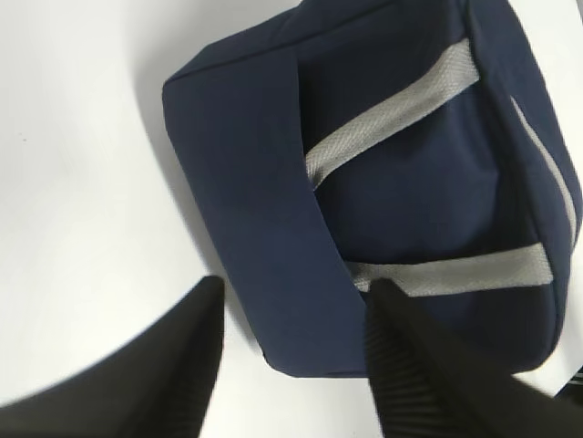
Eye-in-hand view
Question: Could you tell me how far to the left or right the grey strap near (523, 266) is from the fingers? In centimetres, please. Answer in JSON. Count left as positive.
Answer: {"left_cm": -9.1}

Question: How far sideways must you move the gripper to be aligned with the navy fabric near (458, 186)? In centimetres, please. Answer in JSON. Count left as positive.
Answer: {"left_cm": -6.6}

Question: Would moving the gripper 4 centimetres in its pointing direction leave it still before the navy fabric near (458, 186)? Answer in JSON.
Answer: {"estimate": true}

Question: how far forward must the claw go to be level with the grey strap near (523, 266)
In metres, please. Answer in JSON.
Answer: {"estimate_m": 0.060}

